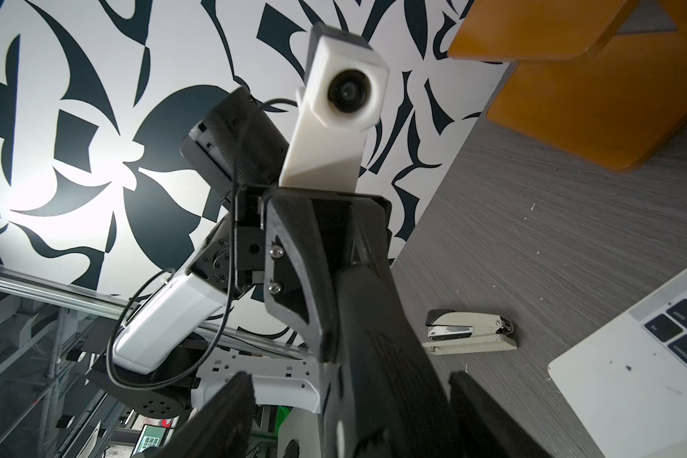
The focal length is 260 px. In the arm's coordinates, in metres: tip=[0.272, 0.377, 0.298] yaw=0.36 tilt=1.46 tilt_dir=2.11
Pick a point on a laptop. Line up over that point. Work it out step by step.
Laptop: at (649, 380)
Spot straight below the gripper: (356, 383)
Gap right in the image ≈ 0.024 m
Gap up in the image ≈ 0.060 m
Image right, in the arm's axes = (cos(yaw), sin(yaw)) = (cos(0.36), sin(0.36)) = (0.936, 0.352)
Image up, in the arm's axes = (-sin(yaw), cos(yaw)) = (-0.352, 0.936)
Move = gap right · image right + gap up · image up = 0.024 · (0.936, 0.352) + 0.060 · (-0.352, 0.936) = (0.001, 0.065) m
Target = tip + move = (0.272, 0.377) + (0.001, 0.065) = (0.273, 0.442) m
Length of the move = √(0.001² + 0.065²) = 0.065 m
Lined up already (within 0.02 m)? 0.065 ≥ 0.02, so no
